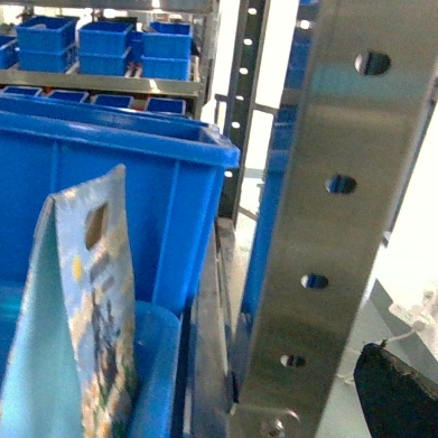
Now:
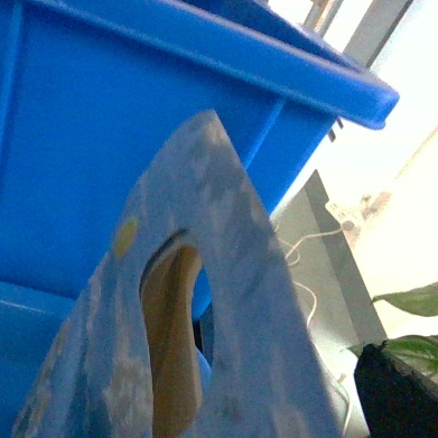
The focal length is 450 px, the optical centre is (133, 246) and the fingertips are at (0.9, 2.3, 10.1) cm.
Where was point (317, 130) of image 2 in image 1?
[206, 177]
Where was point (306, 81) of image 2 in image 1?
[185, 150]
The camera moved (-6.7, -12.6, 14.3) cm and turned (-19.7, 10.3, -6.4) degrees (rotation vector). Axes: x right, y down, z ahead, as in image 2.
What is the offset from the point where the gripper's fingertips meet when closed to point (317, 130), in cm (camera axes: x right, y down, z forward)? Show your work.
Same point in image 1: (206, 177)
Lens distortion: small
Without the rotation = (206, 177) rotated by (19.7, -10.3, 6.4) degrees = (145, 10)
Disparity in x = 145 - 317 = -172 px
Pixels from centre = 145 - 133 = 12 px
Depth = (focal length × move right - pixels from centre × move ahead) / disparity = (450 × (-6.7) - 12 × 14.3) / (-172) = (-3015 - 171.6) / (-172) = -3186.6 / (-172) = 18.5 cm
Right of the camera = (x - centre x) × depth / focal length = (317 - 133) × 18.5 / 450 = 7.6 cm
Down from the camera = (y - centre y) × depth / focal length = (130 - 246) × 18.5 / 450 = -4.8 cm
Offset = (right, down, depth) - fingertips = (7.6, -4.8, 18.5) - (0.9, 2.3, 10.1) = (6.7, -7.1, 8.4) cm
Would closing now pinch that exact spot? no
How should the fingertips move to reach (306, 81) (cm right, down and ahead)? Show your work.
Same point in image 1: (185, 150)
Lens distortion: small
Without the rotation = (185, 150) rotated by (19.7, -10.3, 6.4) degrees = (126, -28)
Disparity in x = 126 - 306 = -180 px
Pixels from centre = 126 - 133 = -7 px
Depth = (focal length × move right - pixels from centre × move ahead) / disparity = (450 × (-6.7) - (-7) × 14.3) / (-180) = (-3015 - (-100.1)) / (-180) = -2914.9 / (-180) = 16.2 cm
Right of the camera = (x - centre x) × depth / focal length = (306 - 133) × 16.2 / 450 = 6.2 cm
Down from the camera = (y - centre y) × depth / focal length = (81 - 246) × 16.2 / 450 = -5.9 cm
Offset = (right, down, depth) - fingertips = (6.2, -5.9, 16.2) - (0.9, 2.3, 10.1) = (5.3, -8.2, 6.1) cm
Would closing now pinch that exact spot? no
